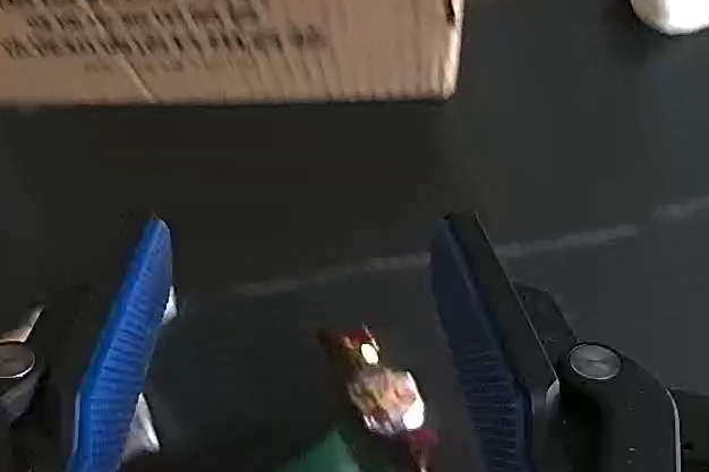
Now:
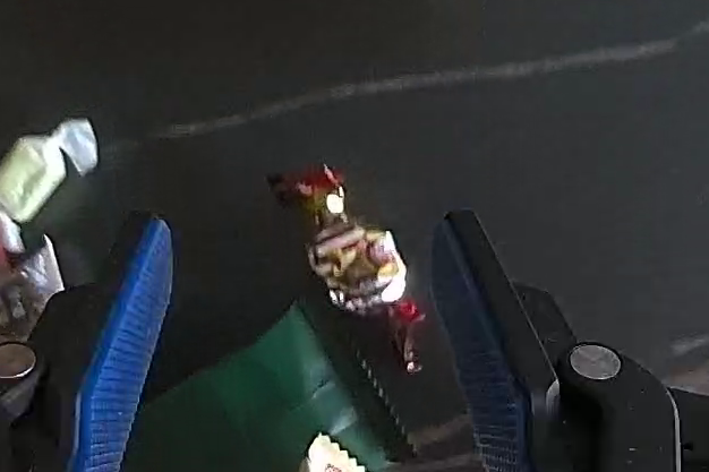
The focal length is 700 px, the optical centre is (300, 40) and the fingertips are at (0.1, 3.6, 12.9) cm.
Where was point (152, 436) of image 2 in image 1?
out of view
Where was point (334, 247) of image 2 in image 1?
[367, 384]
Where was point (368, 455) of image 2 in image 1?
out of view
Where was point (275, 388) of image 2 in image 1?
out of view
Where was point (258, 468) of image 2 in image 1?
out of view
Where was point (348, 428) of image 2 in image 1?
out of view
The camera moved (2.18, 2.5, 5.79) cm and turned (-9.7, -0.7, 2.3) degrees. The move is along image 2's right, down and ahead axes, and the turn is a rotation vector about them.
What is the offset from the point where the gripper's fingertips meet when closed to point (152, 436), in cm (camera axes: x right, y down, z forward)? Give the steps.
Same point in image 1: out of view, so can't triangulate
Depth by eye ≈ 16.7 cm
Right of the camera ≈ -4.1 cm
Down from the camera ≈ 10.9 cm
From the fingertips = (right, down, depth) − fingertips = (-4.1, 10.9, 16.7) − (0.1, 3.6, 12.9) = (-4.2, 7.3, 3.8) cm
Between the fingers? no
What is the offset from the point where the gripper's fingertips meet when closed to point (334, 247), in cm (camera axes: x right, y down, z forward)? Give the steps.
Same point in image 1: (367, 384)
Lens distortion: too large to triangulate
Depth by eye ≈ 17.3 cm
Right of the camera ≈ 0.8 cm
Down from the camera ≈ 5.3 cm
From the fingertips = (right, down, depth) − fingertips = (0.8, 5.3, 17.3) − (0.1, 3.6, 12.9) = (0.7, 1.7, 4.4) cm
Between the fingers? no
